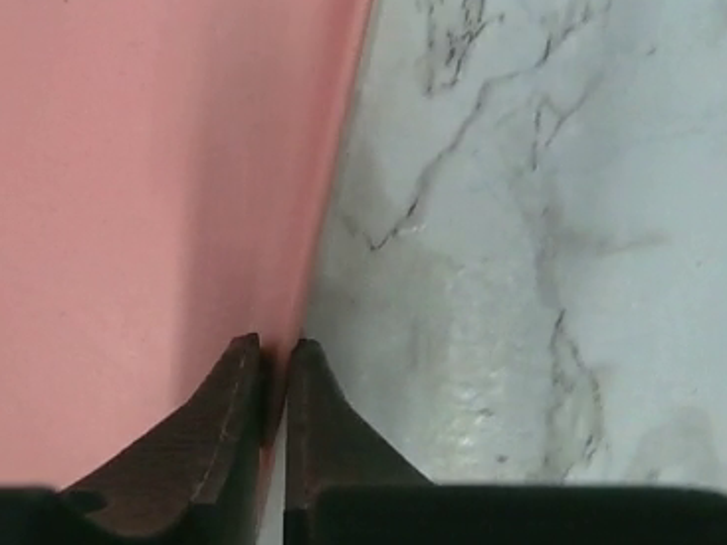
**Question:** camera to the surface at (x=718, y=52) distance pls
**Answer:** 149 millimeters

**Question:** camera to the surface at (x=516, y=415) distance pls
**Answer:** 163 millimeters

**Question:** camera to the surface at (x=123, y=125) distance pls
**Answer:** 141 millimeters

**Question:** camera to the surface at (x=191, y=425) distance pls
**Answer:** 98 millimeters

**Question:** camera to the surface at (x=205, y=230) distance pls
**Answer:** 147 millimeters

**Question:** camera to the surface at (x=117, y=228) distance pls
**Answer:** 146 millimeters

